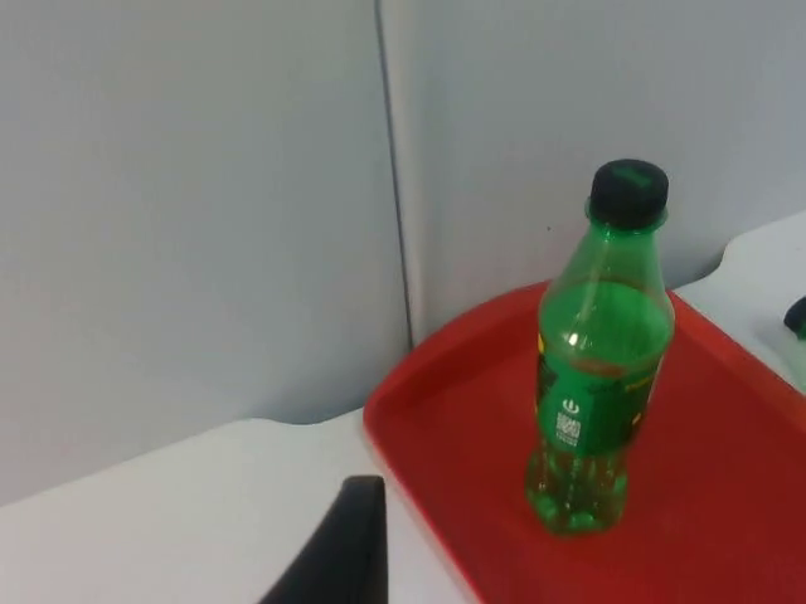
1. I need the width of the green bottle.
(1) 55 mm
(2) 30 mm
1
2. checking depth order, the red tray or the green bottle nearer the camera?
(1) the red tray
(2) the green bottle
2
